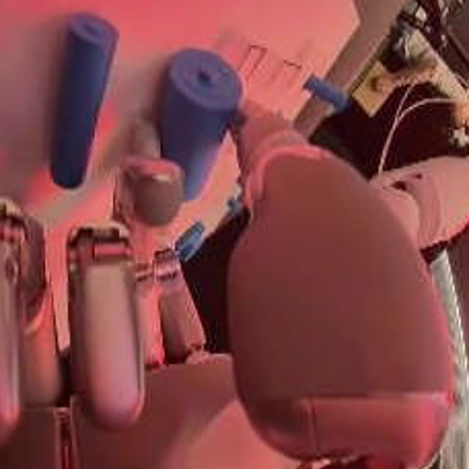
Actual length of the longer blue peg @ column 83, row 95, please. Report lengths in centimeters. 4.8 centimeters.
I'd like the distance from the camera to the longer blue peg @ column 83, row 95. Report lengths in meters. 0.070 meters.
